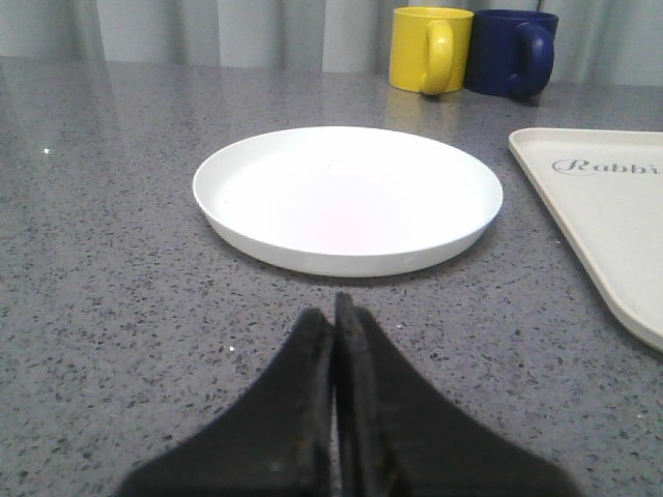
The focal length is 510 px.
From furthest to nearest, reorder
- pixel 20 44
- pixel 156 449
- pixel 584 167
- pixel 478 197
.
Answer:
1. pixel 20 44
2. pixel 584 167
3. pixel 478 197
4. pixel 156 449

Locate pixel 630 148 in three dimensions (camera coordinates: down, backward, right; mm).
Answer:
(-61, -409, 238)

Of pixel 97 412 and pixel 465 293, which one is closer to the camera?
pixel 97 412

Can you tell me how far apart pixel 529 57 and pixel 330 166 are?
266 millimetres

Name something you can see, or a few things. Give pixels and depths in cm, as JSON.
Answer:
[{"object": "white plate", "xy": [347, 198], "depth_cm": 32.9}]

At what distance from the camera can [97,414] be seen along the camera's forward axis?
6.87 inches

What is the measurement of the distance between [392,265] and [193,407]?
10.8 cm

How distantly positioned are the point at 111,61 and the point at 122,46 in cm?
2.6

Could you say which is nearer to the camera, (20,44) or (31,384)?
(31,384)

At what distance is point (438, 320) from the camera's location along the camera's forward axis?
0.732 feet

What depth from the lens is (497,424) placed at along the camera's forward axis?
0.175 meters

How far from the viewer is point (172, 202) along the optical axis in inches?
12.54

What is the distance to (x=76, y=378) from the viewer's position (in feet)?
0.618

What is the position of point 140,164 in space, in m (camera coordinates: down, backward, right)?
(-0.045, -0.372, -0.140)

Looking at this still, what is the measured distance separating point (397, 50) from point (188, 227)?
0.377 m

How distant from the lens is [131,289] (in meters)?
0.237

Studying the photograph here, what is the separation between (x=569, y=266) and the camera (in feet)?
0.865

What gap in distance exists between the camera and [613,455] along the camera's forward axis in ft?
0.544
